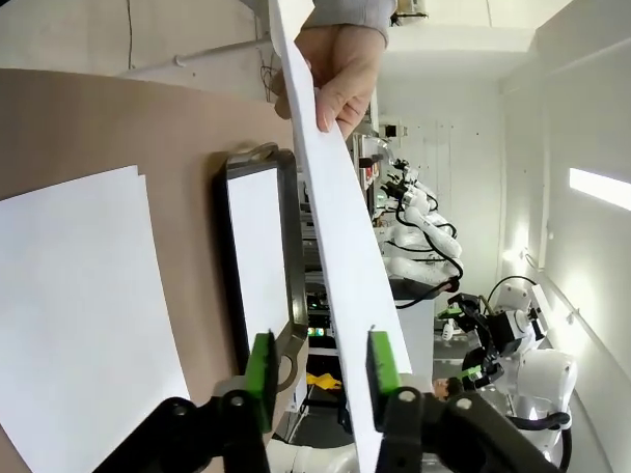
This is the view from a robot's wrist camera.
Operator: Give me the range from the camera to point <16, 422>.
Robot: roughly 16.9 cm
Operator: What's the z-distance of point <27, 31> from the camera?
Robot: roughly 82.1 cm
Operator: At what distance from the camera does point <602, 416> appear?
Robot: roughly 201.8 cm
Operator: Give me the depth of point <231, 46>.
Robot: roughly 99.0 cm
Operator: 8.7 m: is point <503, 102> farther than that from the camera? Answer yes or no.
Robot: no
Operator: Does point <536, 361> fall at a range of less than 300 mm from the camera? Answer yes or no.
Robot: no
